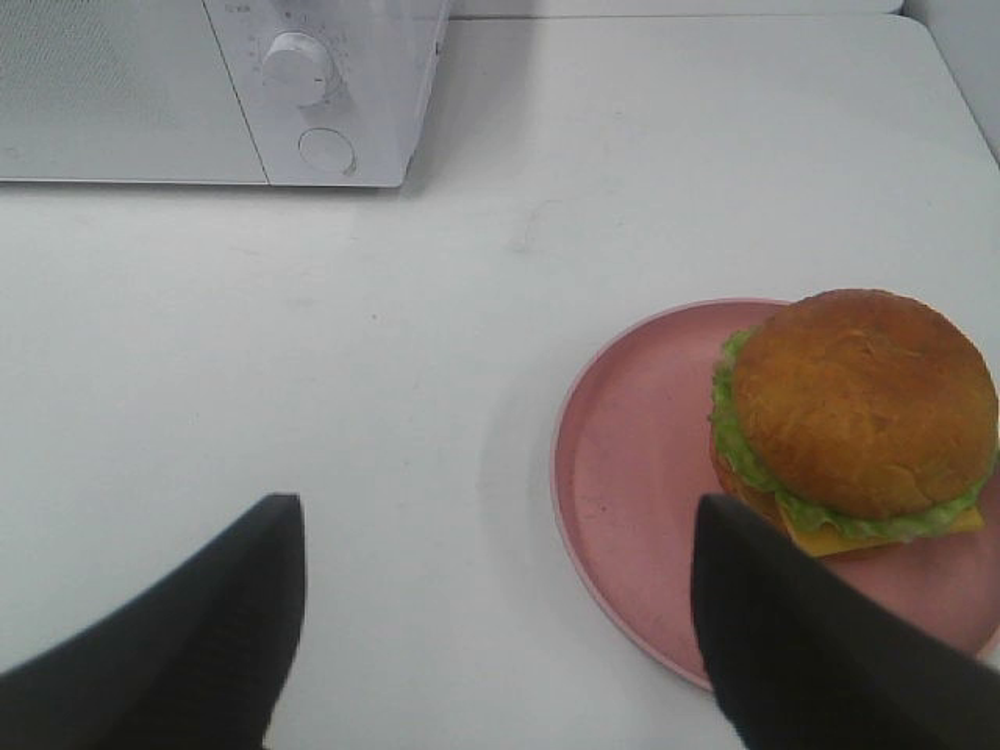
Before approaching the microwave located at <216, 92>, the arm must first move 163 mm left and 45 mm up.
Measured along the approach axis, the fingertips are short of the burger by 135 mm.
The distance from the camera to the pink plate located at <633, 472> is 389 mm.
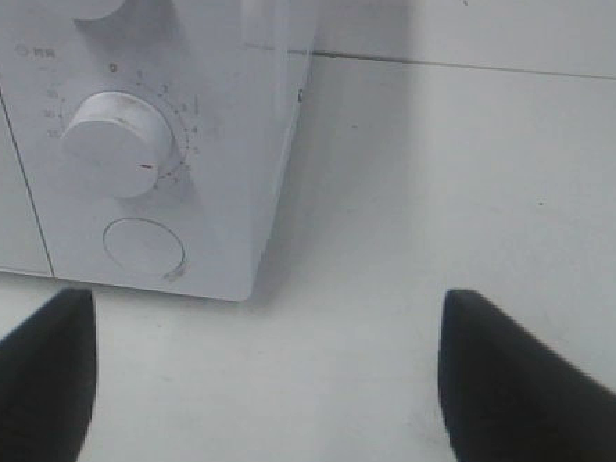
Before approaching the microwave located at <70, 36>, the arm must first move 65 mm left and 26 mm up.
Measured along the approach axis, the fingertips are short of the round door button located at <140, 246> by 163 mm.
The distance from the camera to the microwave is 237 mm.
